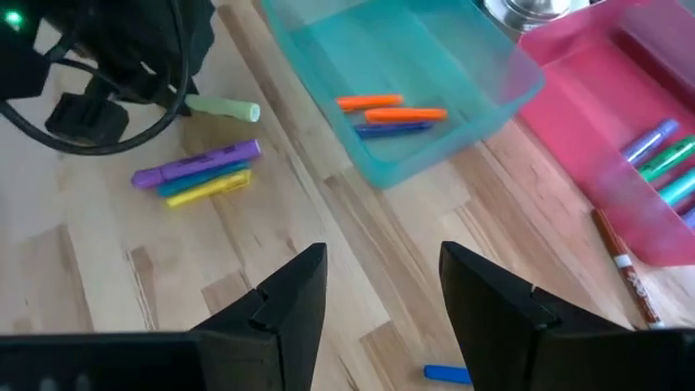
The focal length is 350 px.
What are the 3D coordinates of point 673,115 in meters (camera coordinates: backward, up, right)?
(-0.379, 0.087, 0.348)

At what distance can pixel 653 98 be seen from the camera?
1.274 feet

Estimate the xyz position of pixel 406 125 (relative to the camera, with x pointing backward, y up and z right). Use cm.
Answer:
(-36.5, 7.3, 5.5)

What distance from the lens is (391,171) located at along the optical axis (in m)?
0.298

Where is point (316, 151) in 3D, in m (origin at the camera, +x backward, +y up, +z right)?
(-0.359, 0.045, -0.038)

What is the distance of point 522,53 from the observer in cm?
32.7

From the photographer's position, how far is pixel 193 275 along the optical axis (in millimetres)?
307

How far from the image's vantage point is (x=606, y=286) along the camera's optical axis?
311 millimetres

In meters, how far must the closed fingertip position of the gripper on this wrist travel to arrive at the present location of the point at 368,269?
0.209

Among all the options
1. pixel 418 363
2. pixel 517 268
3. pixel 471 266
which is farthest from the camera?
pixel 517 268

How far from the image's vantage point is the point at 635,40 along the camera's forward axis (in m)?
0.403

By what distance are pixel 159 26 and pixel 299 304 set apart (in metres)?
0.252

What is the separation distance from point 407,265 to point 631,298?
0.198 m

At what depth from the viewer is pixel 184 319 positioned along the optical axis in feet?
0.960

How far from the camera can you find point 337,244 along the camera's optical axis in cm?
32.1

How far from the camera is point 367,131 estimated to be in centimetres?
36.1

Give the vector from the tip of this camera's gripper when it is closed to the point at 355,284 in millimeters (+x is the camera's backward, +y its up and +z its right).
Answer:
(-199, -59, -9)

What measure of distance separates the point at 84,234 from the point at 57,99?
0.548 ft

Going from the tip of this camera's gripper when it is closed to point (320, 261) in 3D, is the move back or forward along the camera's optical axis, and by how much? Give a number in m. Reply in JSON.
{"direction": "back", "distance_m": 0.018}

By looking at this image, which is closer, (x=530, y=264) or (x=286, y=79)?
(x=530, y=264)

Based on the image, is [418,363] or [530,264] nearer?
[418,363]

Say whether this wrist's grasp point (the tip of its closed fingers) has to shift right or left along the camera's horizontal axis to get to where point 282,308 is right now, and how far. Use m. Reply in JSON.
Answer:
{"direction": "left", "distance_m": 0.024}

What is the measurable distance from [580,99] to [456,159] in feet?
0.544

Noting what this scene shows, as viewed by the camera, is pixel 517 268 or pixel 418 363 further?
pixel 517 268

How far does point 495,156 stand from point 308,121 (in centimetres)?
19.7

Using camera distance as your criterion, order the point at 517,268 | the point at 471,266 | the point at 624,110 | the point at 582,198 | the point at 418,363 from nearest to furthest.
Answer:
1. the point at 471,266
2. the point at 418,363
3. the point at 517,268
4. the point at 582,198
5. the point at 624,110
